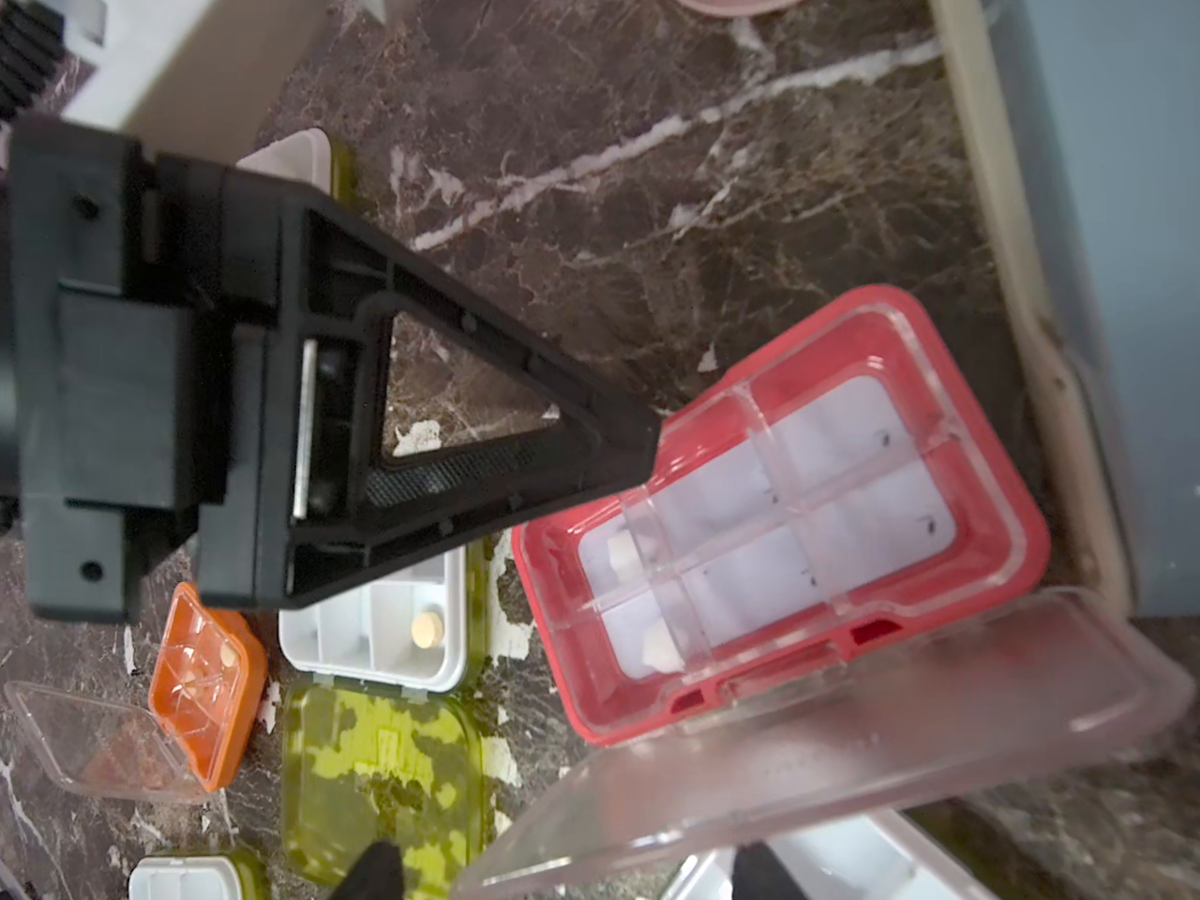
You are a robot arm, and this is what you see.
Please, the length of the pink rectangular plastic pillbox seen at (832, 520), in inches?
Around 4.5 inches.

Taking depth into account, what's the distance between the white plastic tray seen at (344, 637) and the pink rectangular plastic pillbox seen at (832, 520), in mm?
Around 163 millimetres.

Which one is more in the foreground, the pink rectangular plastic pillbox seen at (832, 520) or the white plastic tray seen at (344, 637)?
The pink rectangular plastic pillbox.

